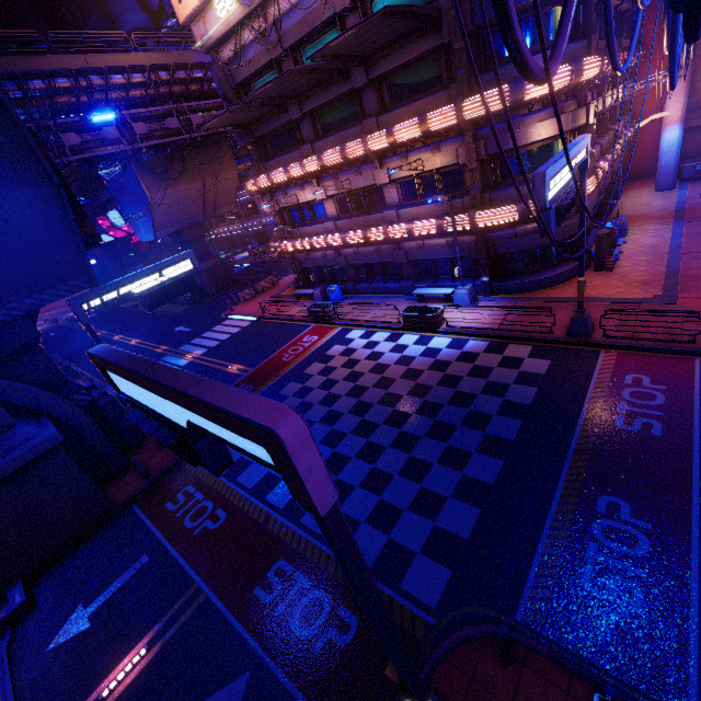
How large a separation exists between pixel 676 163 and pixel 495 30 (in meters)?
20.4

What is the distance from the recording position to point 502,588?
25.4 feet

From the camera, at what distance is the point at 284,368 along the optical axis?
1973 centimetres

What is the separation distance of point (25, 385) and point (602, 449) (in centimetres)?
1961

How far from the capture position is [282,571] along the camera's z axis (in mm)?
9555

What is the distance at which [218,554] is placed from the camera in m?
10.6

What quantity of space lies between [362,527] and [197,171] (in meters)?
35.9

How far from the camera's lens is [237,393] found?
3148 mm

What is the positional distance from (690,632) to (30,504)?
1750 centimetres

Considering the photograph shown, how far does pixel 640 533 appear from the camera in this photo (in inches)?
310

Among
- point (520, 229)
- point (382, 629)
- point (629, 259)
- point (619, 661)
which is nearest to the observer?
point (382, 629)

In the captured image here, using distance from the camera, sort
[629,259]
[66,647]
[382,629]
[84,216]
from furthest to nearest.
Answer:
[629,259], [84,216], [66,647], [382,629]

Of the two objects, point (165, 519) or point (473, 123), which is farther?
point (473, 123)

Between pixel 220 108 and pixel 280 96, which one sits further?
pixel 220 108

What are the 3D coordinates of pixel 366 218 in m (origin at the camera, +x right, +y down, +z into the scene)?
(1.00, -8.28, 22.00)

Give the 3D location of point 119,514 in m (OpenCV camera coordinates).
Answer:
(-8.79, 6.24, 13.37)

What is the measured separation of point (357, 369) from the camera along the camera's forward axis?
1736 centimetres

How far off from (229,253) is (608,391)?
64884 millimetres

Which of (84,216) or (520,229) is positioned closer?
(84,216)

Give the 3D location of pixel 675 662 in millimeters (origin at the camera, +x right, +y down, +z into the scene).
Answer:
(5635, 5407, 6082)

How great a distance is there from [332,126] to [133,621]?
946 inches

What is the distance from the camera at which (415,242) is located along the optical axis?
68.3 ft

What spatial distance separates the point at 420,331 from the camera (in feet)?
61.5
